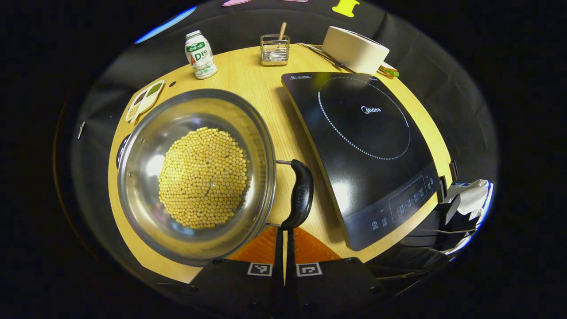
Prompt: depth from camera for point column 332, row 176
I need it in cm.
Response: around 16.7 centimetres

Prompt: depth from camera for point column 182, row 159
I need it in cm.
Response: around 20.6 centimetres

Prompt: depth from camera for point column 389, row 241
I need it in cm.
Response: around 18.6 centimetres

